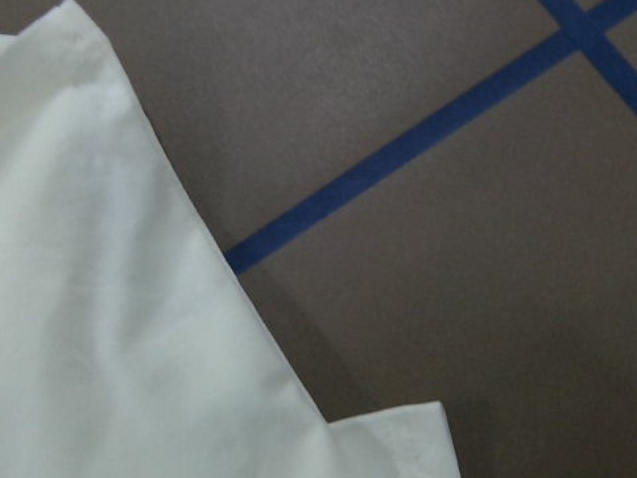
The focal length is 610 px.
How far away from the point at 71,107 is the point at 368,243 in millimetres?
117

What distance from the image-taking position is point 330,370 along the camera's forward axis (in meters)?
0.207

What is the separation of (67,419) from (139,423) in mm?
24

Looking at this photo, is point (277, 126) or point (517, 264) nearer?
point (517, 264)

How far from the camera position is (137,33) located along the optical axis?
0.805 feet

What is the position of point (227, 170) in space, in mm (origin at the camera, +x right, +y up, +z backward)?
(-34, 25, -228)

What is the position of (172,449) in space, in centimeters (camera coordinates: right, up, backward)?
(-4.7, -6.8, -19.6)

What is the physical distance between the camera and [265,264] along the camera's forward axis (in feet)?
0.716

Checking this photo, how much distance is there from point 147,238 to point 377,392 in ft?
0.312

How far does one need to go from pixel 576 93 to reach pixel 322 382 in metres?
0.133

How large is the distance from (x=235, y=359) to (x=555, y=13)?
166 mm

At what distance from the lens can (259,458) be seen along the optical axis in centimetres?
19.4

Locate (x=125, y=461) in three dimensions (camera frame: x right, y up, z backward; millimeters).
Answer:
(-62, -72, -197)

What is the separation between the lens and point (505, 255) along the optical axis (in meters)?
0.205

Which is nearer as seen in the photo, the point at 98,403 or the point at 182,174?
the point at 98,403

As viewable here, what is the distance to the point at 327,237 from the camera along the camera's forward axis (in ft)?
0.710

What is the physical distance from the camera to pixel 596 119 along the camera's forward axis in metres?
0.209

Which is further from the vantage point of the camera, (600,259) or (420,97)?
(420,97)

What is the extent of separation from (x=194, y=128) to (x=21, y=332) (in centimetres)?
9.5

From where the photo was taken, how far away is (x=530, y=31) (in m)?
0.219

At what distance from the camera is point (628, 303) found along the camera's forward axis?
7.73 inches
